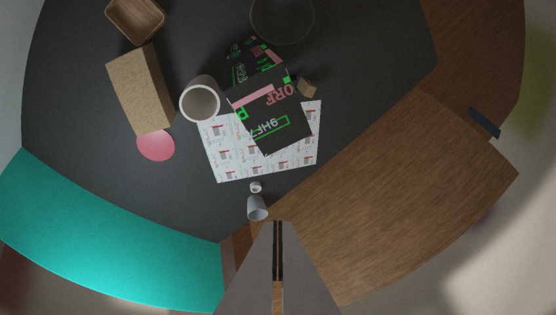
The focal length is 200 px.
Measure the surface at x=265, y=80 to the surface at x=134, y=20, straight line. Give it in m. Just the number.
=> 0.330
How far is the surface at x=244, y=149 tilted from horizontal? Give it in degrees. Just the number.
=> 0
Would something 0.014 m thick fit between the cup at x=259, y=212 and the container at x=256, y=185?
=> Yes.
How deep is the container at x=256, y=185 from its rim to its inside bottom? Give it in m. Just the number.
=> 0.012
